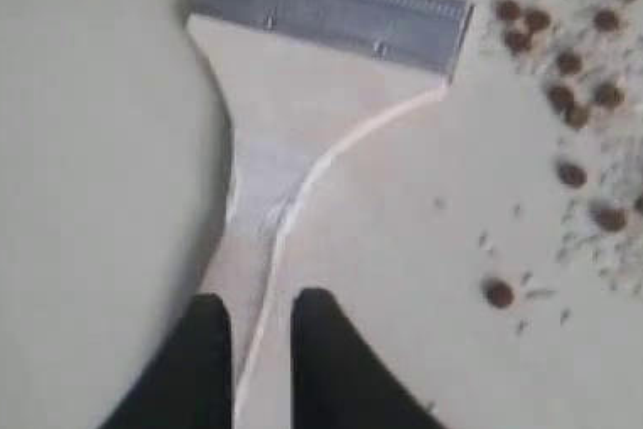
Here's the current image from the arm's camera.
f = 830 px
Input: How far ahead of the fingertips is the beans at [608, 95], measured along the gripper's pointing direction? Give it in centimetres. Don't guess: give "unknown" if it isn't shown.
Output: 14.7 centimetres
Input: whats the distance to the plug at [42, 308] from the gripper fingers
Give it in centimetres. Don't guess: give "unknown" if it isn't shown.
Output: unknown
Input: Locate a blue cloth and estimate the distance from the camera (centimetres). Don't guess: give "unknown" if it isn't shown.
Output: unknown
